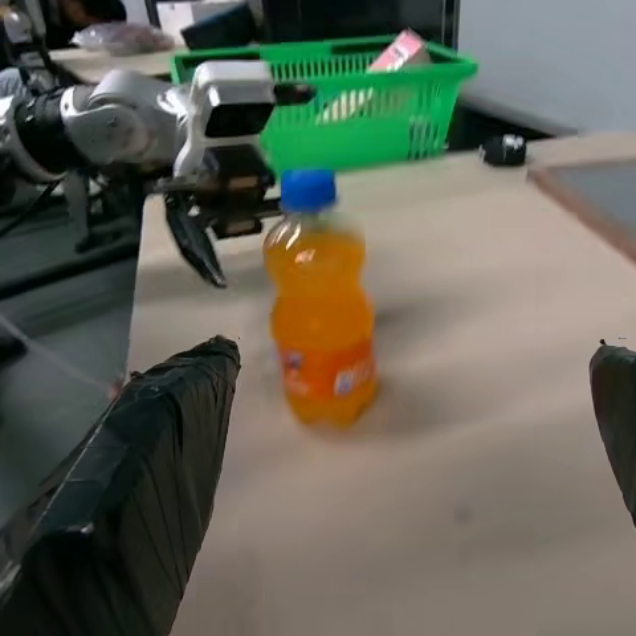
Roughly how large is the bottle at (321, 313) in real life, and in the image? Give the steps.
Real span ≈ 13.8 cm
Edges: (307, 169), (332, 423)
Span in the image = √((332 − 307)² + (423 − 169)²) = 255 px
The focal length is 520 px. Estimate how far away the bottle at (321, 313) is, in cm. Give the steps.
Distance = focal length × real span / span in the image = 520 × 13.8 / 255 = 28.1 cm
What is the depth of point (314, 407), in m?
0.292
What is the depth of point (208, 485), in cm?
8.3
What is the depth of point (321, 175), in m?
0.250
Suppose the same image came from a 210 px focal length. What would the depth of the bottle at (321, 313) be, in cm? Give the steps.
Distance = focal length × real span / span in the image = 210 × 13.8 / 255 = 11.4 cm
